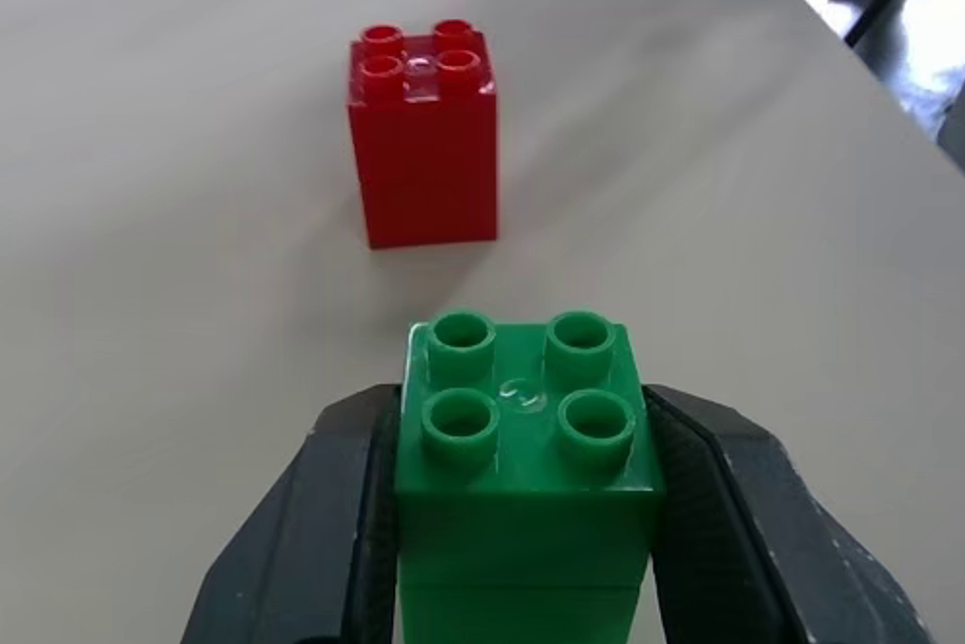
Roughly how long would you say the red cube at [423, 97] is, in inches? 1.9 in
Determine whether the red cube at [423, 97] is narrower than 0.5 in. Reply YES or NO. NO
